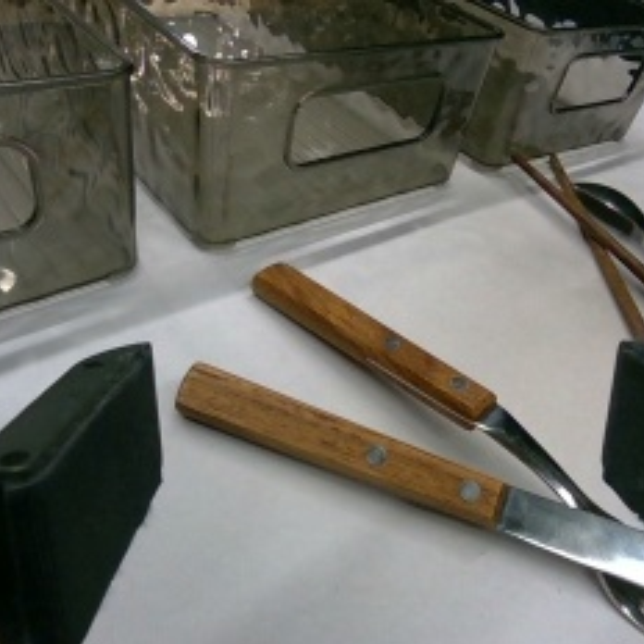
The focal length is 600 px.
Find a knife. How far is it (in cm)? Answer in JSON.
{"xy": [223, 401], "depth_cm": 17.7}
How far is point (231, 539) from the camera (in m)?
0.157
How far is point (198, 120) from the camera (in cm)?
20.9
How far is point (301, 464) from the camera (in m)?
0.178
